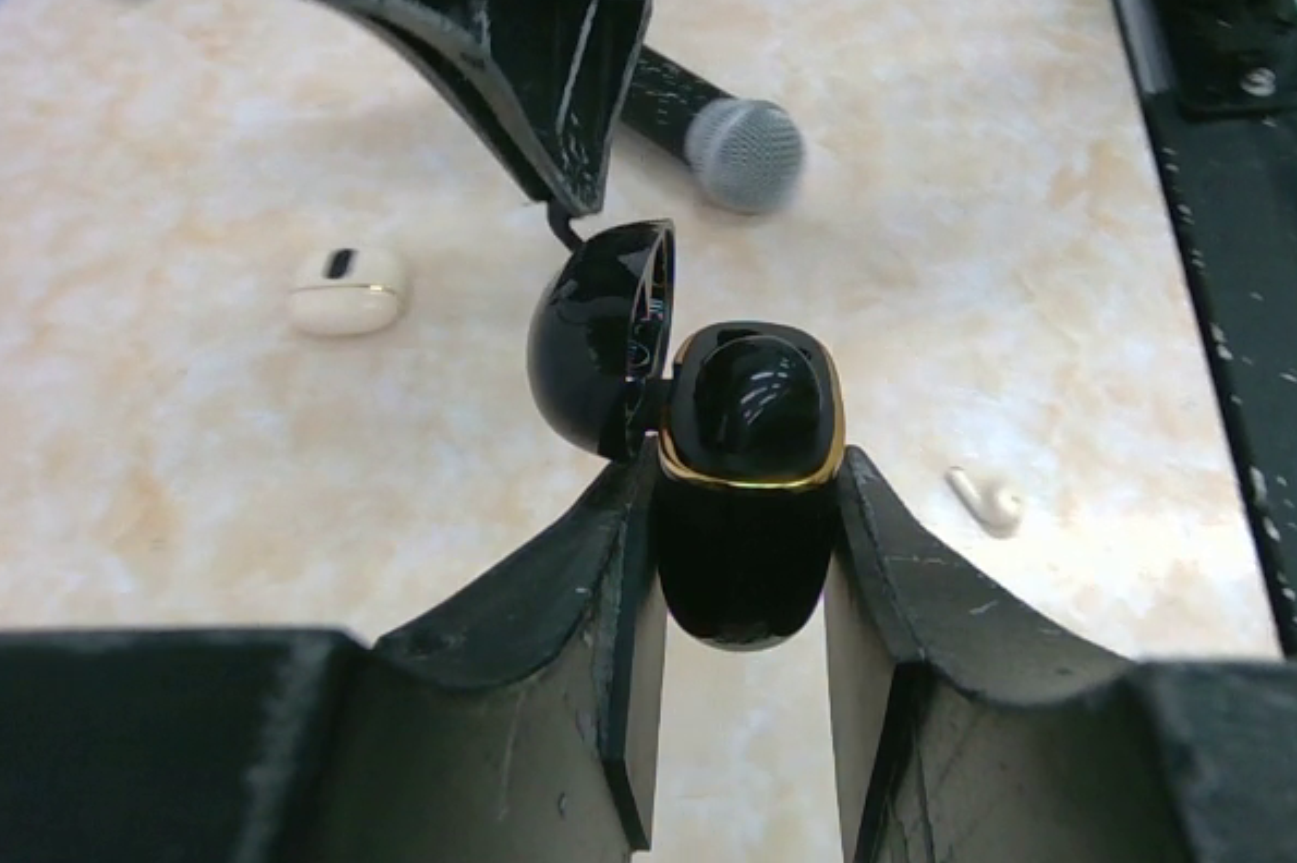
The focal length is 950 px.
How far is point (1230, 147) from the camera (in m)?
0.44
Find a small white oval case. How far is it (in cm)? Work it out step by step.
Position in the image: (352, 277)
Opposite edges: (291, 293), (406, 293)
Span in pixels = 406 - 291 = 115 px
True span: about 5.2 cm
Distance from the camera = focal length * true span / span in pixels = 950 * 5.2 / 115 = 43.0 cm
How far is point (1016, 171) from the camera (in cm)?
44.9
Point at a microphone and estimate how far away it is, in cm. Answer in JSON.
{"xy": [731, 136], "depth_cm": 41.6}
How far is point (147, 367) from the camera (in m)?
0.45
